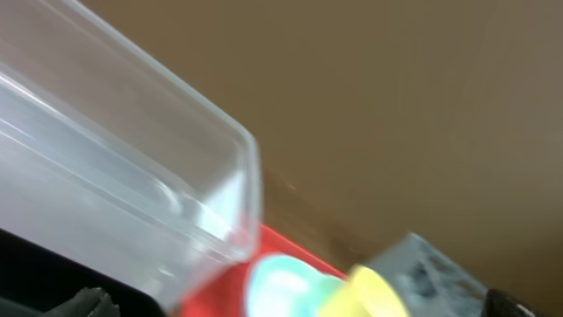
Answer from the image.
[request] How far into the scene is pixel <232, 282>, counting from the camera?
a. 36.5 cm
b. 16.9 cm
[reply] a
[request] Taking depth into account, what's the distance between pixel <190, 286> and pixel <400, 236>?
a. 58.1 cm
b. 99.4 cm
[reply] a
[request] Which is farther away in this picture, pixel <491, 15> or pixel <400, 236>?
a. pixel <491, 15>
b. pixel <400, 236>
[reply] b
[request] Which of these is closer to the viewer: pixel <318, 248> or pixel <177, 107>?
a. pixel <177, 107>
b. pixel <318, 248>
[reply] a
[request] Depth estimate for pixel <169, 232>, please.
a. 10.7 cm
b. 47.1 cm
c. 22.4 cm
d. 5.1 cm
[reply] c
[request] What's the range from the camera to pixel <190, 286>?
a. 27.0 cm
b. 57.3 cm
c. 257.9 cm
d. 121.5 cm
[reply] a
